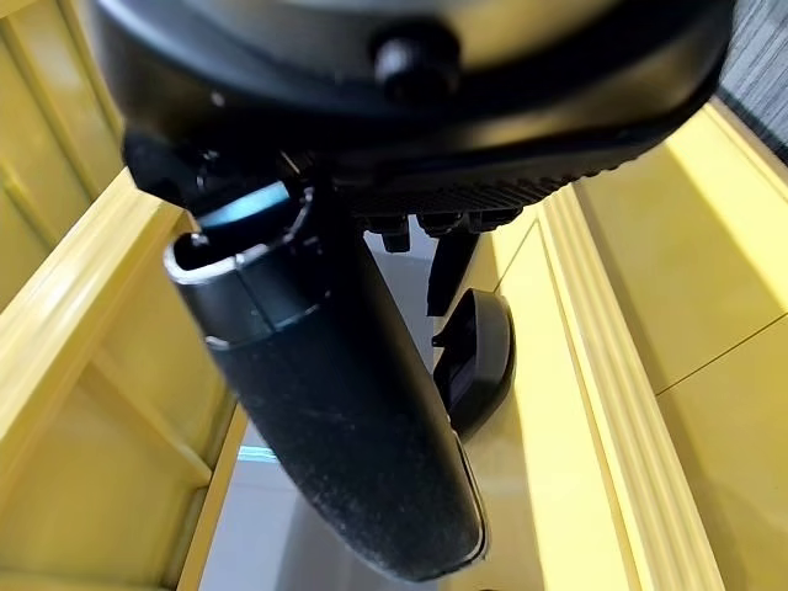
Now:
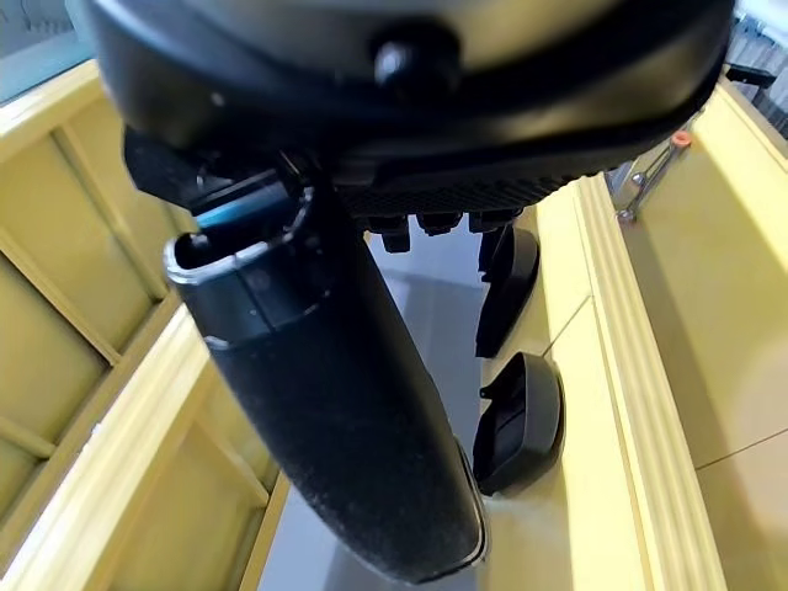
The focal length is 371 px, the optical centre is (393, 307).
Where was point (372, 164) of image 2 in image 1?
on the gripper
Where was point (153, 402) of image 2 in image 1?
[38, 341]
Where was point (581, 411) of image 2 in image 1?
[531, 333]
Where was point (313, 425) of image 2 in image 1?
on the gripper
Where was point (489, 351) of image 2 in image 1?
[442, 309]
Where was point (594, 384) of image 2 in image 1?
[542, 302]
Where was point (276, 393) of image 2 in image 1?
on the gripper
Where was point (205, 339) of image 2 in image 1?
on the gripper
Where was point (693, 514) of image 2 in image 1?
[646, 407]
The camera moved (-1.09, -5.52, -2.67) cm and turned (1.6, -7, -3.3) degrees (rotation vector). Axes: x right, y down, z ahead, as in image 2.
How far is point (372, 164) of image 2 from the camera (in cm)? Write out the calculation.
Same point in image 1: it moves with the camera, so can't triangulate
Estimated depth: about 5.3 cm
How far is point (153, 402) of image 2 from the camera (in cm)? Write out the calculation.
Same point in image 1: (38, 341)
Lens distortion: small
Without the rotation = (38, 341) rotated by (-1.6, 7, 3.3) degrees = (114, 330)
Parallax in y = 330 - 402 = -72 px
Pixels from centre = 330 - 307 = 23 px
Depth = (focal length * move down - pixels from centre * move ahead) / parallax = (371 * (-5.52) - 23 * (-2.67)) / (-72) = (-2047.92 - (-61.41)) / (-72) = -1986.51 / (-72) = 27.6 cm
